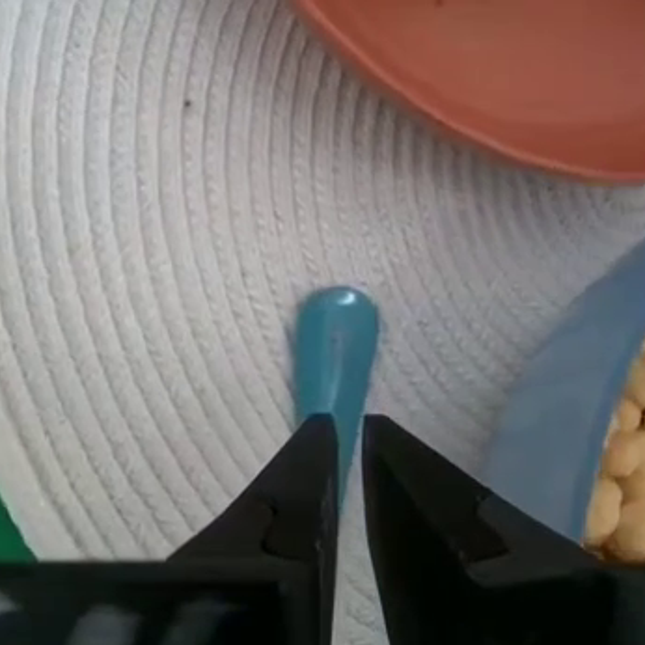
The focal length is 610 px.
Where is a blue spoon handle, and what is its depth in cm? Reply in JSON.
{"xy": [336, 336], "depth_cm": 15.2}
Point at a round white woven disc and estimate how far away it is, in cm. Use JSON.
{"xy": [170, 176], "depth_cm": 15.2}
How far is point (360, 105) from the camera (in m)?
0.17
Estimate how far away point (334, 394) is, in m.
0.15
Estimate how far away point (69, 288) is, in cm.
14.6
